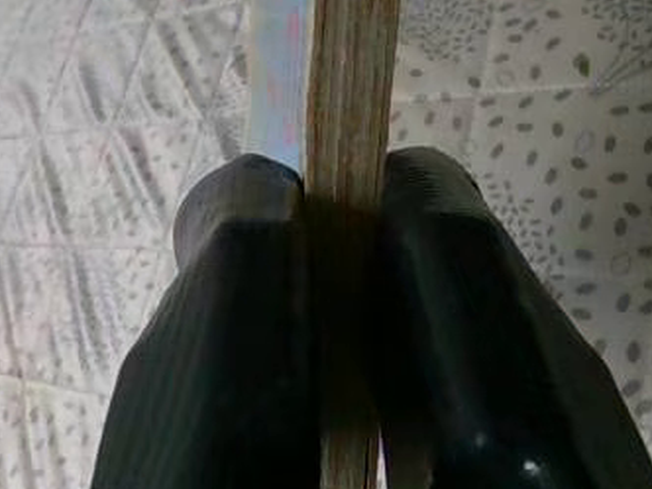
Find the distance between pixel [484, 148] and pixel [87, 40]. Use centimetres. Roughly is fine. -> 40 centimetres
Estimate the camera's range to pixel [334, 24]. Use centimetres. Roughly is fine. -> 8 centimetres
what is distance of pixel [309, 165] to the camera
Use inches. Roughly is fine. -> 3 inches
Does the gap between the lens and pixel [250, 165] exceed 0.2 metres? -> No
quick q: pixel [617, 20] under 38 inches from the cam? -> Yes
